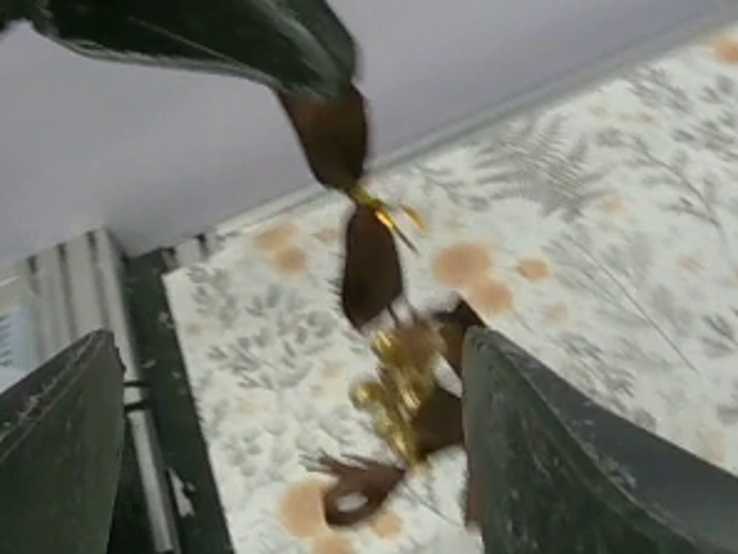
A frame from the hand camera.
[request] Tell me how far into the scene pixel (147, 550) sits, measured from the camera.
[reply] 65.6 cm
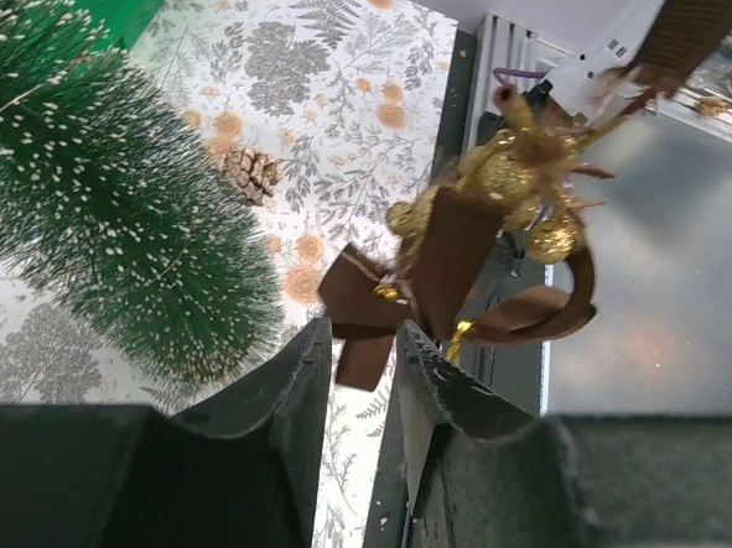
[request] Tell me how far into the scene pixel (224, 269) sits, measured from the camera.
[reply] 24.4 cm
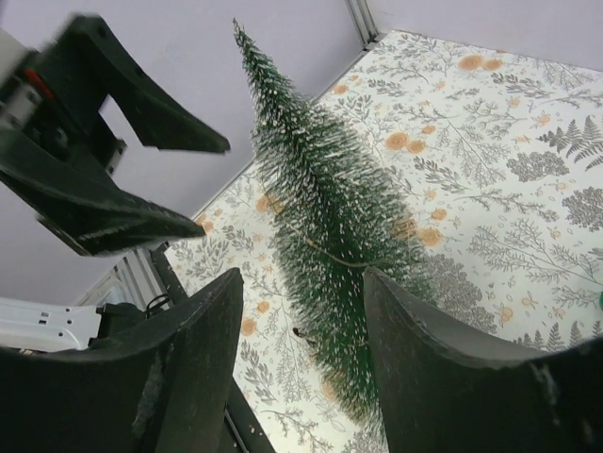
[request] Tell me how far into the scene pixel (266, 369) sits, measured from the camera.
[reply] 53.4 cm
